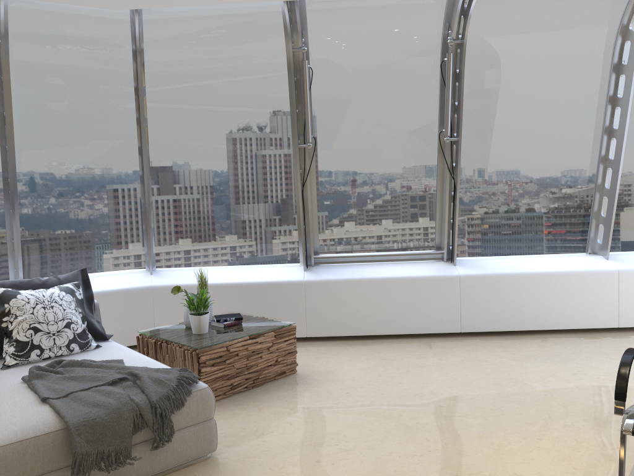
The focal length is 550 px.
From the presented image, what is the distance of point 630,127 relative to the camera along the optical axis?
17.7ft

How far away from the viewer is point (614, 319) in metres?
5.40

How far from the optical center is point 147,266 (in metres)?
6.02

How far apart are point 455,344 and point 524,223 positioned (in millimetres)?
1545

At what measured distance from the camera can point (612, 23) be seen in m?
5.02

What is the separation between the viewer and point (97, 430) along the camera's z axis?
103 inches

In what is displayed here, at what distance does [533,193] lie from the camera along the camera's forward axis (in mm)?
5661

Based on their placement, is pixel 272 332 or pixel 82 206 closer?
pixel 272 332

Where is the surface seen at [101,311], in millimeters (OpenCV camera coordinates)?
(-2091, 711, 5322)

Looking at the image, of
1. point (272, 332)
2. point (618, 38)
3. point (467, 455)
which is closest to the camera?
point (467, 455)

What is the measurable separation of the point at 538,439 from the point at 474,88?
11.1 feet

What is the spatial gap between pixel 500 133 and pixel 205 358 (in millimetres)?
3588

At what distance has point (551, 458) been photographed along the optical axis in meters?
2.94

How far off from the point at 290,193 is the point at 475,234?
6.62 feet

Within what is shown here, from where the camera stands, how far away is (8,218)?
5.17 meters

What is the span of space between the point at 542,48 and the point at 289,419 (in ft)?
13.3

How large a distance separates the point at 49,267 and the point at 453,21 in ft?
14.9

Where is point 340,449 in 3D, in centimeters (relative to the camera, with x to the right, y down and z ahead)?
(13, 121, 315)

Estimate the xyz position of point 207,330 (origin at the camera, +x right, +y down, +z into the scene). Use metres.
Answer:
(-0.87, 0.73, 4.33)

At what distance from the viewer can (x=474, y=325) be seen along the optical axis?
546cm

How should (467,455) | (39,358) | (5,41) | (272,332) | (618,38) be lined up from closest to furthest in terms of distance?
(467,455) < (39,358) < (272,332) < (5,41) < (618,38)

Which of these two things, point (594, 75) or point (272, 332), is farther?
point (594, 75)

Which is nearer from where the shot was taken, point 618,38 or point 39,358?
point 39,358
